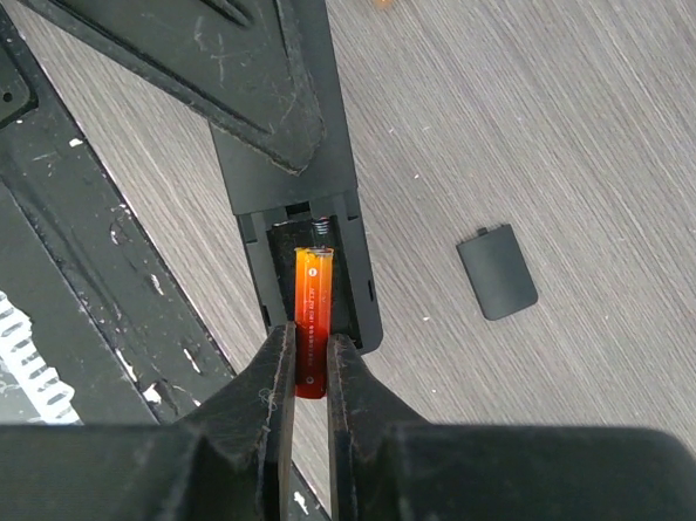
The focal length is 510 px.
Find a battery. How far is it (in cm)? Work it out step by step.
Pixel: (313, 258)
Endpoints: (309, 397), (315, 247)
Span in the image = √((315 - 309)² + (397 - 247)²) = 150 px
Actual span ≈ 4.3 cm
Depth = focal length · actual span / span in the image = 510 · 4.3 / 150 = 14.6 cm
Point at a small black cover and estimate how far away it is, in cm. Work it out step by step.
Pixel: (492, 258)
Endpoints: (481, 229), (513, 312)
Span in the image = √((513 - 481)² + (312 - 229)²) = 89 px
Actual span ≈ 5.9 cm
Depth = focal length · actual span / span in the image = 510 · 5.9 / 89 = 33.8 cm
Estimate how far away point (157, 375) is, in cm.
34.2
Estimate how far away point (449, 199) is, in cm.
33.7
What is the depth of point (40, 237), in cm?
33.7
